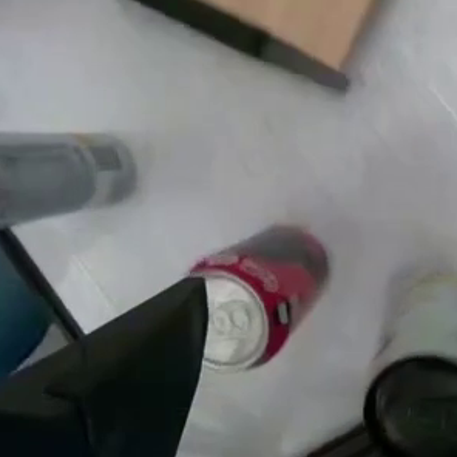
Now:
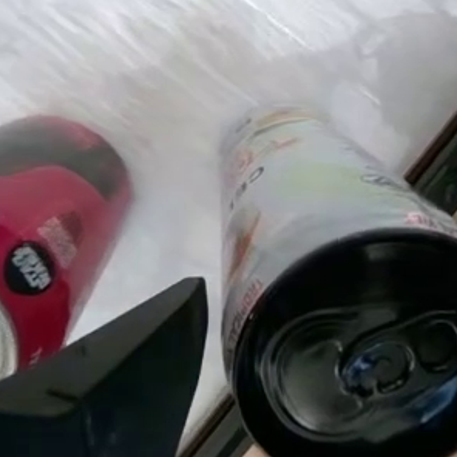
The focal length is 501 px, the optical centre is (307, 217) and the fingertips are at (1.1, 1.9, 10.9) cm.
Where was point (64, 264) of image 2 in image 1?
[292, 315]
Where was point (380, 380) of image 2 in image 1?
[427, 427]
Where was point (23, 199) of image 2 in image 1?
[287, 279]
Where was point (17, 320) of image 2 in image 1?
[271, 334]
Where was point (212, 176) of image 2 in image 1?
[379, 293]
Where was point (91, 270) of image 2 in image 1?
[299, 323]
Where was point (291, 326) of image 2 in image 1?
[395, 388]
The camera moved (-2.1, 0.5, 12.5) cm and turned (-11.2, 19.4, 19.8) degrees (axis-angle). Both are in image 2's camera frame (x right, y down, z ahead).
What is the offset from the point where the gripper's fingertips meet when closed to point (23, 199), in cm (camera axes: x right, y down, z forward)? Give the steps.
Same point in image 1: (287, 279)
Lens distortion: small
With the camera's turn undone = (287, 279) rotated by (11.2, -19.4, -19.8) degrees = (119, 217)
Shift in x = 119 − 23 = 96 px
Pixels from centre = 119 − 307 = -188 px
Depth = (focal length × move right − pixels from centre × move ahead) ÷ shift = (501 × (-2.1) − (-188) × 12.5) ÷ 96 = (-1052.1 − (-2350)) ÷ 96 = 1297.9 ÷ 96 = 13.5 cm
Right of the camera = (x − centre x) × depth ÷ focal length = (23 − 307) × 13.5 ÷ 501 = -7.7 cm
Down from the camera = (y − centre y) × depth ÷ focal length = (199 − 217) × 13.5 ÷ 501 = -0.5 cm
From the fingertips = (right, down, depth) − fingertips = (-7.7, -0.5, 13.5) − (1.1, 1.9, 10.9) = (-8.8, -2.4, 2.6) cm
If I closed now, would that point be between the fingertips? no
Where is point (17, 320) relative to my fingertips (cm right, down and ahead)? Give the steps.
Same point in image 1: (271, 334)
Lens distortion: small
With the camera's turn undone = (271, 334) rotated by (11.2, -19.4, -19.8) degrees = (124, 275)
Shift in x = 124 − 17 = 107 px
Pixels from centre = 124 − 307 = -183 px
Depth = (focal length × move right − pixels from centre × move ahead) ÷ shift = (501 × (-2.1) − (-183) × 12.5) ÷ 107 = (-1052.1 − (-2287.5)) ÷ 107 = 1235.4 ÷ 107 = 11.5 cm
Right of the camera = (x − centre x) × depth ÷ focal length = (17 − 307) × 11.5 ÷ 501 = -6.7 cm
Down from the camera = (y − centre y) × depth ÷ focal length = (320 − 217) × 11.5 ÷ 501 = 2.4 cm
From the fingertips = (right, down, depth) − fingertips = (-6.7, 2.4, 11.5) − (1.1, 1.9, 10.9) = (-7.8, 0.5, 0.6) cm
If I closed now, would that point be between the fingertips? no
